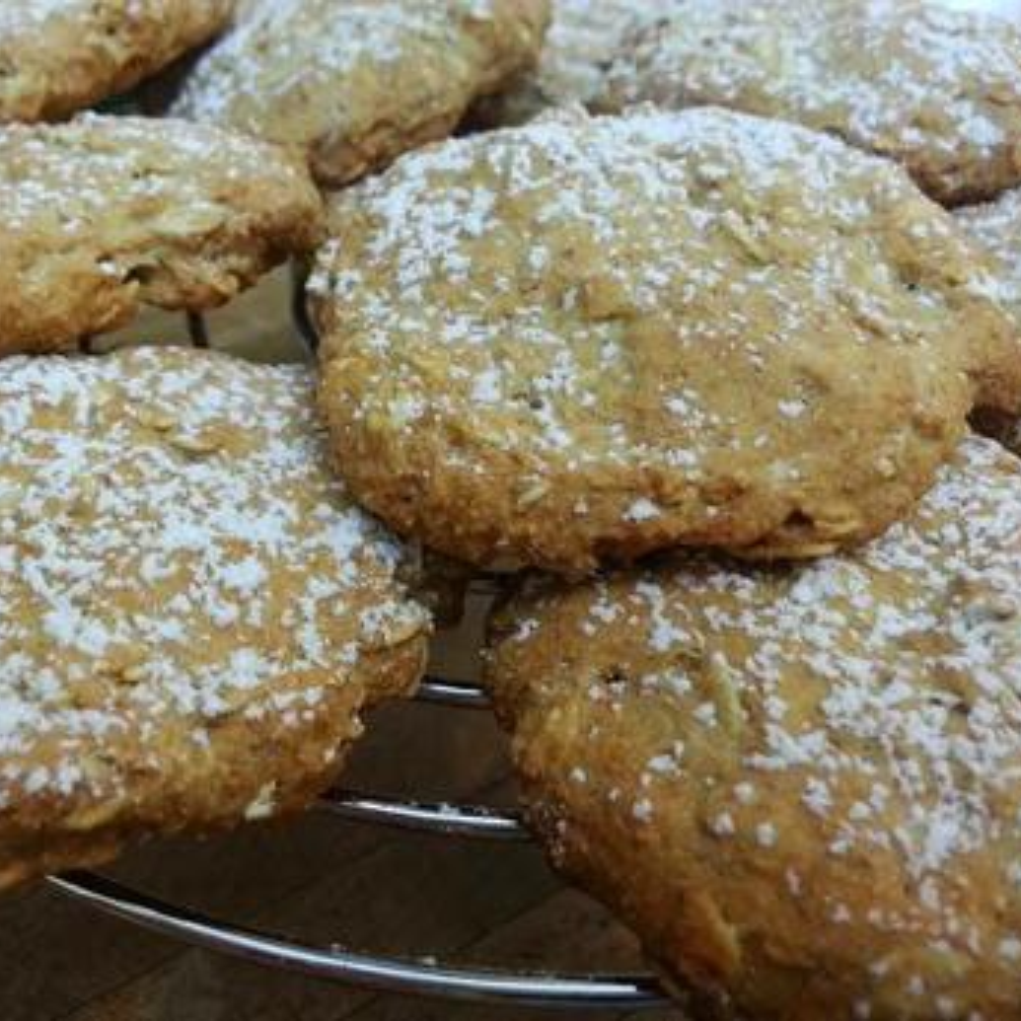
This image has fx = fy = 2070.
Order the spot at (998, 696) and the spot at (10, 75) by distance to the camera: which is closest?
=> The spot at (998, 696)
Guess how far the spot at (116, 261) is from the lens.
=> Approx. 243mm
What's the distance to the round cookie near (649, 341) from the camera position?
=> Approx. 217mm
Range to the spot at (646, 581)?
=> Approx. 214mm
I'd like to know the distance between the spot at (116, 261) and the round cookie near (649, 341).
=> Approx. 66mm
